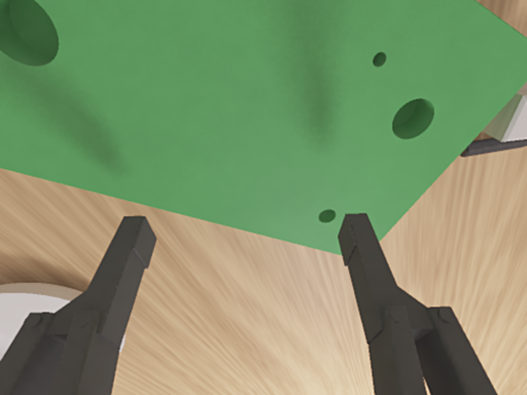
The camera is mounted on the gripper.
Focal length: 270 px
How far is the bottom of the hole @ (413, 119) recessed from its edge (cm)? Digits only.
1.5
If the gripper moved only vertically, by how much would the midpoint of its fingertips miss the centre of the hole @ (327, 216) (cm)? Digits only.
4.8
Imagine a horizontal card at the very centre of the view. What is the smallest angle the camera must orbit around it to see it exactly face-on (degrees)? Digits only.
37
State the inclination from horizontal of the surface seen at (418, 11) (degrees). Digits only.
0
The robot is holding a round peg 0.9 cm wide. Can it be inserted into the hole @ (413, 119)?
Yes.
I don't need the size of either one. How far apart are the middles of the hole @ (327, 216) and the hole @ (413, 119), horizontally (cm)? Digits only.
6.3
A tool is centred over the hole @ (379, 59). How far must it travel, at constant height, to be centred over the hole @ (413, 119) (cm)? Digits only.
3.3
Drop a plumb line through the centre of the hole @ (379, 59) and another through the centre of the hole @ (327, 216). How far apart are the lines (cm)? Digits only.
7.9
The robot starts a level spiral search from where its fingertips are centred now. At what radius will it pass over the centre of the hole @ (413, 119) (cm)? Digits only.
8.5
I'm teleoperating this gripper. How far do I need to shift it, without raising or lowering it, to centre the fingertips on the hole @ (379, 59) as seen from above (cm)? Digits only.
8.2
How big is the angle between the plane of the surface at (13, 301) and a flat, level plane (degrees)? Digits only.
0
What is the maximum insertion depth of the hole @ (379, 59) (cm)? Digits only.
0.7
